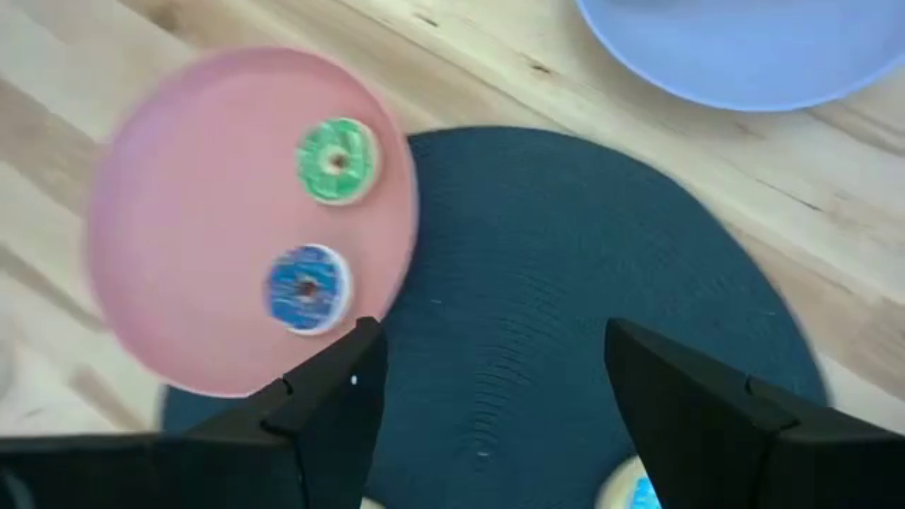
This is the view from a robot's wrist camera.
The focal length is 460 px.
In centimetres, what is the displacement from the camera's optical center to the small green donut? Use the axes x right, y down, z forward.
[-6.4, -5.9, 25.7]

